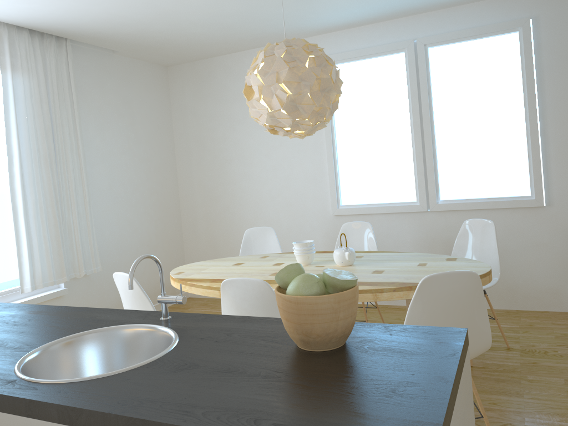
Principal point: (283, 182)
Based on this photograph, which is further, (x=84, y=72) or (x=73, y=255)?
(x=84, y=72)

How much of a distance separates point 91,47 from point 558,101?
419 cm

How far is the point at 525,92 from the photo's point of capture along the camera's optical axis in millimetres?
4128

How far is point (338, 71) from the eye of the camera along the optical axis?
3077mm

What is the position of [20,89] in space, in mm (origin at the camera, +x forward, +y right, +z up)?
(3893, -2092, 733)

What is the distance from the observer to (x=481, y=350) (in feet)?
7.18

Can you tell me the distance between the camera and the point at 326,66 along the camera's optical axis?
118 inches

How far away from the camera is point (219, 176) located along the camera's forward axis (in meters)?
5.49

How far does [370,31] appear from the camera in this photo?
4.68 meters

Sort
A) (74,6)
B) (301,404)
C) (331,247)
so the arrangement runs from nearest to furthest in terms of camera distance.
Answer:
1. (301,404)
2. (74,6)
3. (331,247)

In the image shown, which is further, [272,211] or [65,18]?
[272,211]

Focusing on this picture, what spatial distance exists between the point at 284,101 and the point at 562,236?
9.08 feet

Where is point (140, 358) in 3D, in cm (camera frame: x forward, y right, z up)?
(146, -43, -52)

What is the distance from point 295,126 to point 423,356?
83.1 inches

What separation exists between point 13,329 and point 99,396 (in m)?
0.74

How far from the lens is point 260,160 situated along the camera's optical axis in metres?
5.26

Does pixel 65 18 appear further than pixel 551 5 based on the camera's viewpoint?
No

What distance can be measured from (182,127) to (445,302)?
165 inches

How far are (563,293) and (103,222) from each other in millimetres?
4133

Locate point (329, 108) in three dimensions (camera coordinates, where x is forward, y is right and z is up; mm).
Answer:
(3082, 287, 458)

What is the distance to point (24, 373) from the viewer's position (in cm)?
122

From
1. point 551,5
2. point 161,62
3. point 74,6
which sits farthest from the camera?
point 161,62

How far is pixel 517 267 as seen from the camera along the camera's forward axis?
426 centimetres
